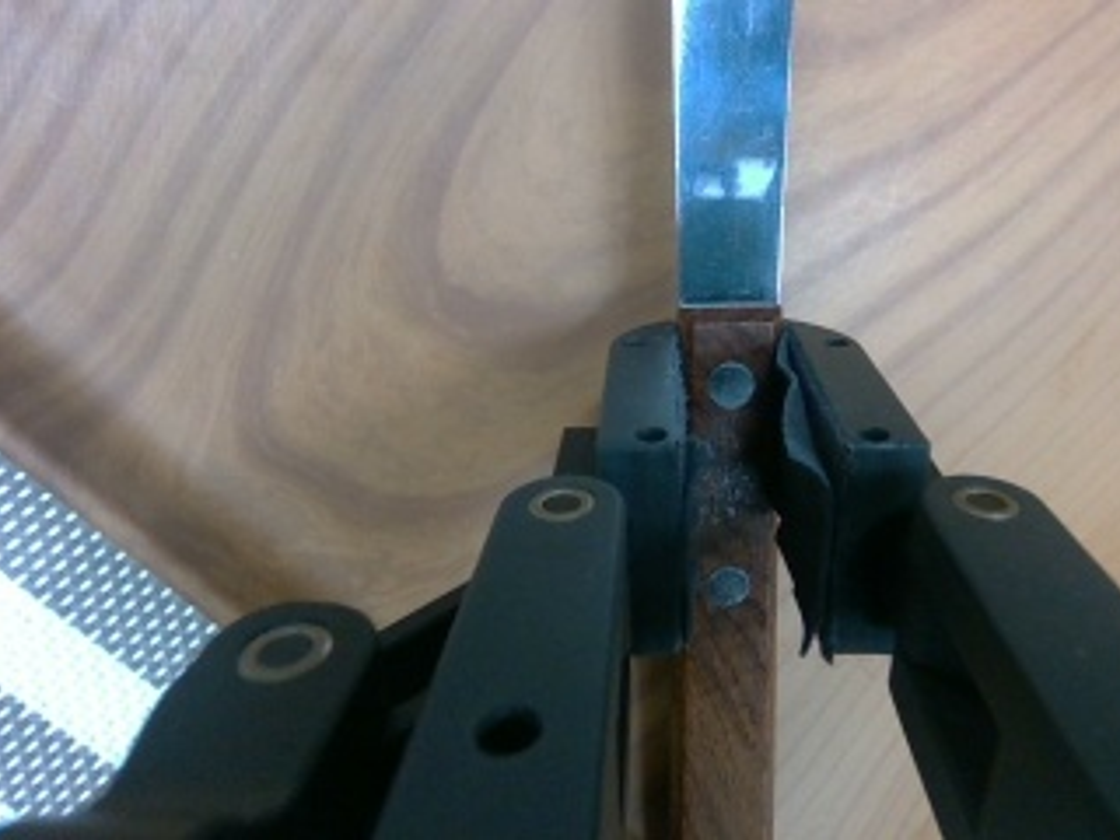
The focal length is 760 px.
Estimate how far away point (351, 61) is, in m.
0.10
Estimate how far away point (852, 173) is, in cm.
12.0
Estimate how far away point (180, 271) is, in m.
0.10
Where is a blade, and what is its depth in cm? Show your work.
Location: (733, 264)
Endpoints: (677, 154), (785, 154)
Span in pixels = 785 − 677 = 108 px
Actual span ≈ 1.3 cm
Depth = focal length × actual span / span in pixels = 760 × 1.3 / 108 = 9.1 cm
